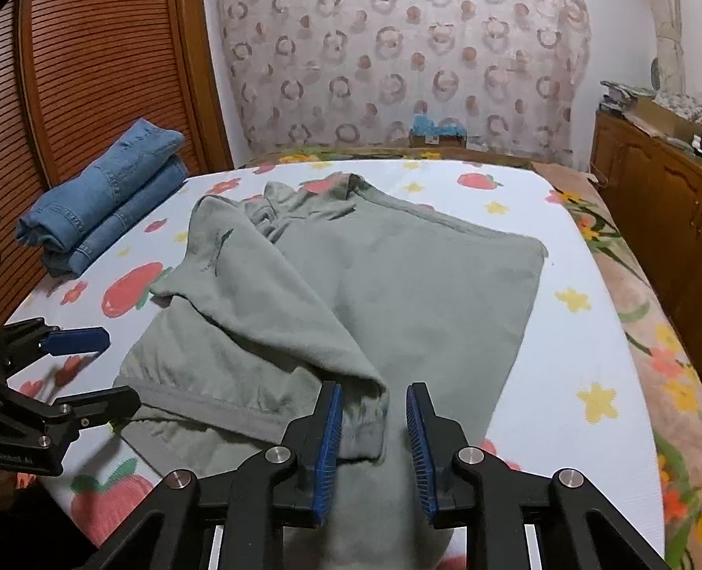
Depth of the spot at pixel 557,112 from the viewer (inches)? The z-distance from the camera to the spot at pixel 557,112 is 62.2 in.
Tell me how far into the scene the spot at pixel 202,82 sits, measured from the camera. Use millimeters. In this image, the depth of the spot at pixel 202,82 is roughly 1228 mm.
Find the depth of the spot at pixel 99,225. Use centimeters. The depth of the spot at pixel 99,225 is 38.3 cm.
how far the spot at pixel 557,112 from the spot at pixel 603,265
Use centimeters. Measured in 3D, the distance from the spot at pixel 557,112 to the spot at pixel 603,265 is 148.1 cm.
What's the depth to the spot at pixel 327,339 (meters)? The camera sees the spot at pixel 327,339 at a depth of 0.175 m.
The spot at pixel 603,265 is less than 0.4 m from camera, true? no
